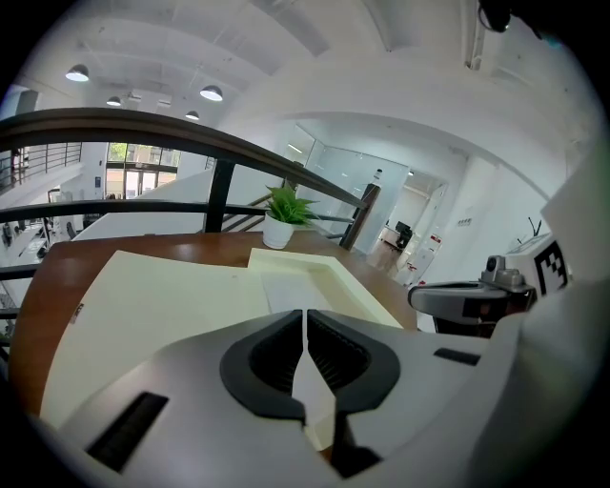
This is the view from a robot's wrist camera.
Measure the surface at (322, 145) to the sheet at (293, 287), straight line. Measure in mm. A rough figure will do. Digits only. 4760
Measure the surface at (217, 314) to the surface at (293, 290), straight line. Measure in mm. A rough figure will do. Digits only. 162
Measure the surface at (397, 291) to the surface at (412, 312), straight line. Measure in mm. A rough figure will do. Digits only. 111
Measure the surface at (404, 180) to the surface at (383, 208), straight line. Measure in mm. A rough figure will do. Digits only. 853
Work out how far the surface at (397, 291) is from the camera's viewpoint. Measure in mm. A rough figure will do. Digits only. 482
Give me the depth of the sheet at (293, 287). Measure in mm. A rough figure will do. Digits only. 318
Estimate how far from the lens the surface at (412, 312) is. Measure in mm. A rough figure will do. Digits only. 379
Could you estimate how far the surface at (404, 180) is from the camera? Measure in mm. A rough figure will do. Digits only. 2867
